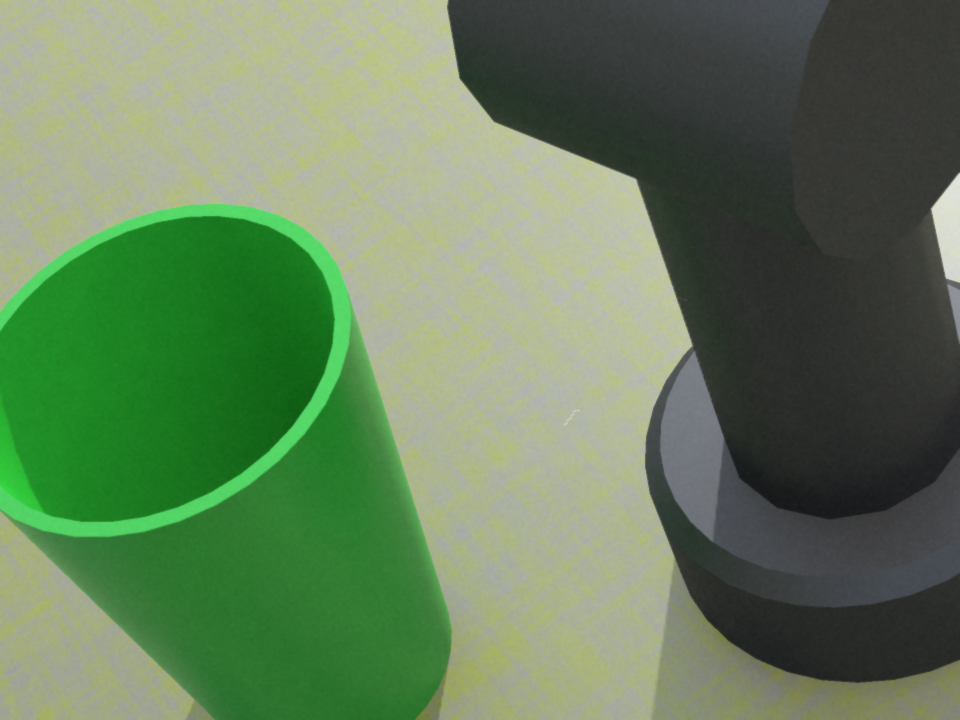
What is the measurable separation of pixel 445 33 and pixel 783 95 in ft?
0.929

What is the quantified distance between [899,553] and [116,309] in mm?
155

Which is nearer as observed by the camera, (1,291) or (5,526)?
(5,526)

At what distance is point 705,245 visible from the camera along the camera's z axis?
40.1 centimetres

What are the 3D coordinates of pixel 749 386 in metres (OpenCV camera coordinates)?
(0.048, 0.005, 0.430)

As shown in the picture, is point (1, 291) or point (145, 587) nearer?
point (145, 587)

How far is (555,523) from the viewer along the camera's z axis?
51.6 cm

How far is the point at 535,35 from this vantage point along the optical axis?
37.6 cm

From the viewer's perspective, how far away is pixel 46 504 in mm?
457

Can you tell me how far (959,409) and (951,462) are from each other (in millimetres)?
11

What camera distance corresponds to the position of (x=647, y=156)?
375mm

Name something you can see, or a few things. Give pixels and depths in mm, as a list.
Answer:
- cup (180,412): 489 mm

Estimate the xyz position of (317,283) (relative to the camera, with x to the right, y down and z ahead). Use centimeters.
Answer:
(-3.0, -1.4, 44.8)

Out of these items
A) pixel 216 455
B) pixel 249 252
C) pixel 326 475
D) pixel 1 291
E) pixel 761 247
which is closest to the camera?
pixel 761 247

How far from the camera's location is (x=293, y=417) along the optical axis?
49.3 centimetres

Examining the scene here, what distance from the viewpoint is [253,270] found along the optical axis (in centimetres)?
46.3

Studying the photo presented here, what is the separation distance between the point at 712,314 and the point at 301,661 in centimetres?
10.6

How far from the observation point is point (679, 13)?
35.7cm
